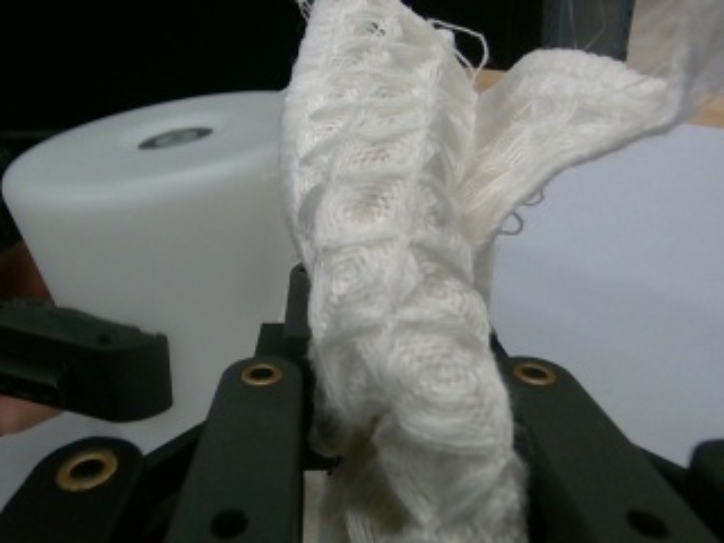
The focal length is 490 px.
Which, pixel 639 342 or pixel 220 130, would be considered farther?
pixel 639 342

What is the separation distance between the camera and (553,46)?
1481mm

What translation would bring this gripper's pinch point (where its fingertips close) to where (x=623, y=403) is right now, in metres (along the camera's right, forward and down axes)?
(0.106, 0.096, 0.046)

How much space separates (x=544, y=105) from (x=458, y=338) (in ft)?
0.17

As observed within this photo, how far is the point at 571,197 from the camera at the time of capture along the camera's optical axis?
0.32 metres

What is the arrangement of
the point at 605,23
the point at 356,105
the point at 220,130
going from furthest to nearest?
1. the point at 605,23
2. the point at 220,130
3. the point at 356,105

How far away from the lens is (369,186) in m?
0.08

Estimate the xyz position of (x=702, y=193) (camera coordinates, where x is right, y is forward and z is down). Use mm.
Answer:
(199, 301, -46)

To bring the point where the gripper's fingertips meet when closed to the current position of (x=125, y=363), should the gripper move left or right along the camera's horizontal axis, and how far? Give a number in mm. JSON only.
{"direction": "left", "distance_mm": 51}

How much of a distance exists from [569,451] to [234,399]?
0.04m

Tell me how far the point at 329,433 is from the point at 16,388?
0.241 ft

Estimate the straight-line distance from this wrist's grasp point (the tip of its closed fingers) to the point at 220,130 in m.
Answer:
0.06

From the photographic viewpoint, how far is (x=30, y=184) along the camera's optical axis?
102mm

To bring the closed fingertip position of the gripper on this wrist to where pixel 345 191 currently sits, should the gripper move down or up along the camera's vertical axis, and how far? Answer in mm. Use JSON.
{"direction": "up", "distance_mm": 21}

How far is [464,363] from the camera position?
0.07m

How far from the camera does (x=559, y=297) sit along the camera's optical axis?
10.17 inches

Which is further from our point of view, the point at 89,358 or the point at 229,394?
the point at 89,358

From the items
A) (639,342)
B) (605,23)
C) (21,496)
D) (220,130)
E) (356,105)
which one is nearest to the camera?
(21,496)

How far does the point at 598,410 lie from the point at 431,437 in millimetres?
25

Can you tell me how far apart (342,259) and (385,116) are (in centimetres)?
2.7

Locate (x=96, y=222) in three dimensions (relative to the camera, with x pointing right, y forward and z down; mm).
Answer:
(-56, 99, -10)

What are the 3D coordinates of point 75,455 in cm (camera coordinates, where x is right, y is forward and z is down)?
(-3.6, 5.9, 2.3)

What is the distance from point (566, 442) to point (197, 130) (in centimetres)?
11.1

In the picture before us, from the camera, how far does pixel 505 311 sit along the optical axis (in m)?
0.26

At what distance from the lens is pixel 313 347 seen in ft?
0.25

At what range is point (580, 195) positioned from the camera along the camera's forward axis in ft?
1.05

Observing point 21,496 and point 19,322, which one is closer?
point 21,496
